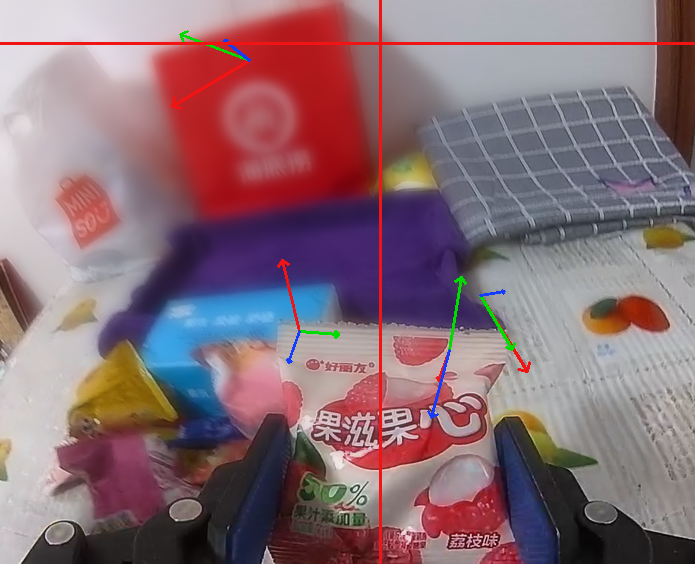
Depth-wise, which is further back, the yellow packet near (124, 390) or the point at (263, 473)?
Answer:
the yellow packet near (124, 390)
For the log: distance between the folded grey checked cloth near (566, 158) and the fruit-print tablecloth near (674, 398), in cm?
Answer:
about 35.2 cm
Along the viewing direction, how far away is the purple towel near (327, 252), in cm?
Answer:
about 50.4 cm
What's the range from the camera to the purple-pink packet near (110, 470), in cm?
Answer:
about 23.1 cm
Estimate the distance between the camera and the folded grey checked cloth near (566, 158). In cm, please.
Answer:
about 50.0 cm
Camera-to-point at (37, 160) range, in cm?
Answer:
about 47.4 cm
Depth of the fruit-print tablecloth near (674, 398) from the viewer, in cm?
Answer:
about 24.6 cm
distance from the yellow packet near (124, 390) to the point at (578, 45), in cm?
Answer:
about 67.8 cm
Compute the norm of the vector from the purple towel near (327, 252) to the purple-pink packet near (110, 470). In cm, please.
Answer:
about 33.5 cm
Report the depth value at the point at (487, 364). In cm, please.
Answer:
about 12.1 cm
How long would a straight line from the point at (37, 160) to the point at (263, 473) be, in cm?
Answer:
about 59.1 cm
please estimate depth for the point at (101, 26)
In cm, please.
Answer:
about 51.3 cm
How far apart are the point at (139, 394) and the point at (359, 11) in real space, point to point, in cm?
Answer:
about 51.7 cm
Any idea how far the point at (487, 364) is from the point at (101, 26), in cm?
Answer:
about 70.2 cm
